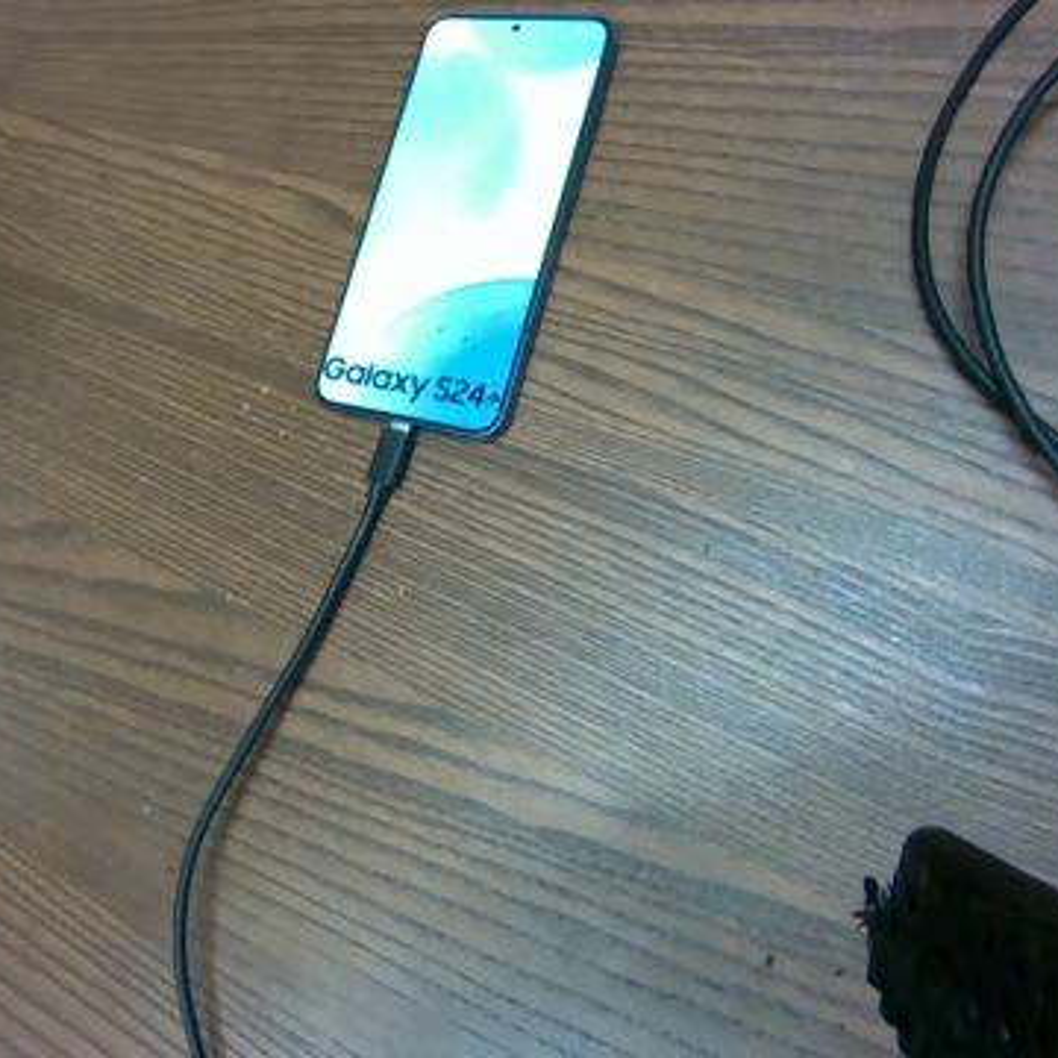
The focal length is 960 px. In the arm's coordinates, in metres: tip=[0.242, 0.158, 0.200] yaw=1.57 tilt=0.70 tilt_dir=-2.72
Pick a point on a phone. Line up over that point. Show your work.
Phone: at (477, 189)
Spot straight below the gripper: (663, 773)
Error right in the picture ≈ -0.056 m
Error up in the picture ≈ 0.202 m
Picture right, in the arm's axes = (cos(yaw), sin(yaw)) = (cos(1.57), sin(1.57)) = (0.001, 1.000)
Picture up, in the arm's axes = (-sin(yaw), cos(yaw)) = (-1.000, 0.001)
Move = error right * picture right + error up * picture up = -0.056 * (0.001, 1.000) + 0.202 * (-1.000, 0.001) = (-0.202, -0.056) m
Target = tip + move = (0.242, 0.158) + (-0.202, -0.056) = (0.040, 0.102) m
Length of the move = sqrt((-0.202)^2 + (-0.056)^2) = 0.210 m
Lined up before moving (within 0.02 m)? 0.210 >= 0.02, so no
